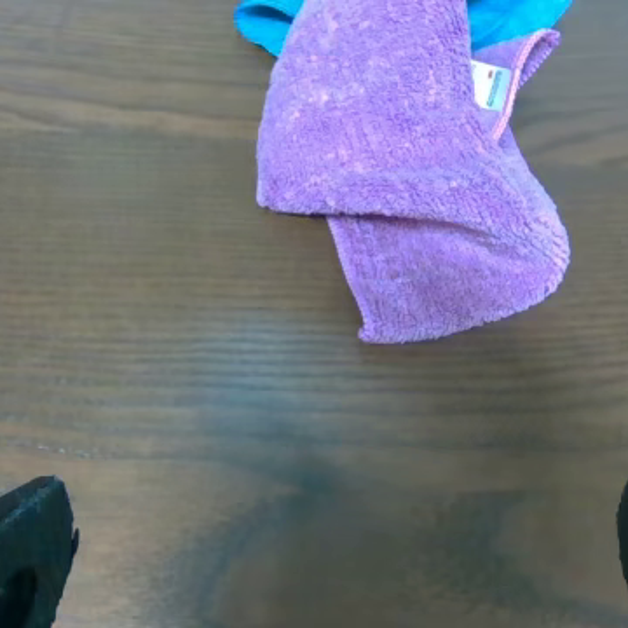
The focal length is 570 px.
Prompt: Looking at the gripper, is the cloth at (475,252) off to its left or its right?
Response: Pretty sure it's right.

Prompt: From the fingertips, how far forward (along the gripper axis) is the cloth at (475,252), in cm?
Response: 14.4 centimetres forward.

